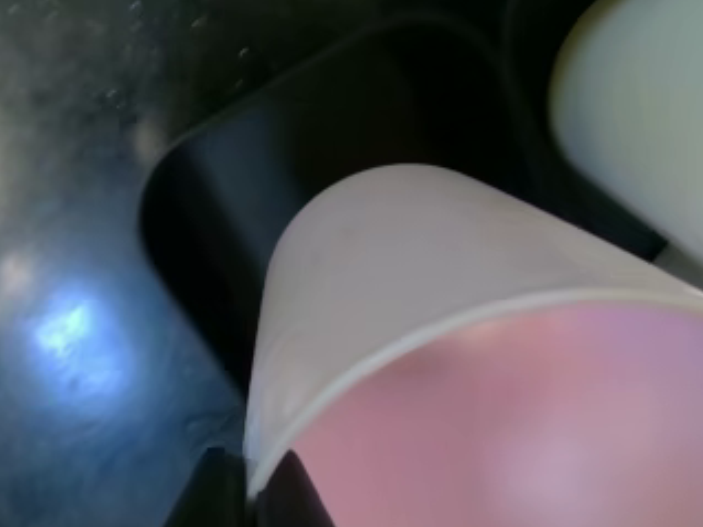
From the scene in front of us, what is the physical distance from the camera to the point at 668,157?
0.526 feet

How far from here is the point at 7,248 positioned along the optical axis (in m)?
0.19

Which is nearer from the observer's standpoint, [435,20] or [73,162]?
[73,162]

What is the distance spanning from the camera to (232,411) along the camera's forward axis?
0.23 metres

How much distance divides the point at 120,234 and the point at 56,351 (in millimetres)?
41

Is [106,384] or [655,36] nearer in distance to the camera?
[655,36]

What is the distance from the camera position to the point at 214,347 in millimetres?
218

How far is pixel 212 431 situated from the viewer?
22.8cm

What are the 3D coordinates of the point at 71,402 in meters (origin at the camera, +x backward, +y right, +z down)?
(-0.209, -0.086, 0.043)

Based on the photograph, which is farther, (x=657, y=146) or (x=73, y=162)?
(x=73, y=162)

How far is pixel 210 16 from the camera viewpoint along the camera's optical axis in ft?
0.62

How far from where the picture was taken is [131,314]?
0.677 ft

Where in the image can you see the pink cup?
[556,472]

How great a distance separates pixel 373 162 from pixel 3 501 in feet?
0.52

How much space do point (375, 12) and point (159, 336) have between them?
11.2 cm

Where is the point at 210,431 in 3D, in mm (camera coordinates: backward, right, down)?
(-227, -46, 55)

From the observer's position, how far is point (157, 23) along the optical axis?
7.25 inches
